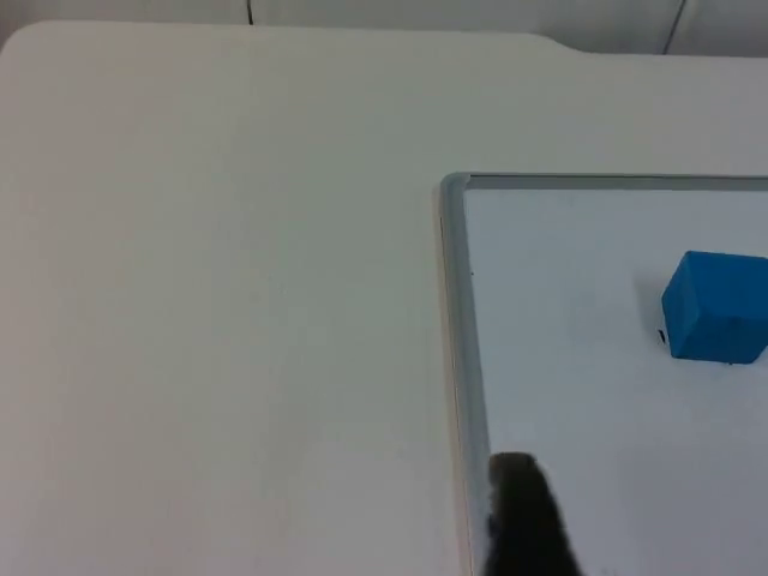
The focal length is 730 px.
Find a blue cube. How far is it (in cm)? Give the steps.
Location: (715, 307)
Edge pixels: (714, 253), (714, 360)
Size in the image = 360 - 253 = 107 px
Real size ≈ 6.6 cm
Depth = focal length × real size / size in the image = 730 × 6.6 / 107 = 45.0 cm
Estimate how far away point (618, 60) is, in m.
0.667
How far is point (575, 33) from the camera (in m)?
0.708
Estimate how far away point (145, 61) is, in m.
0.630
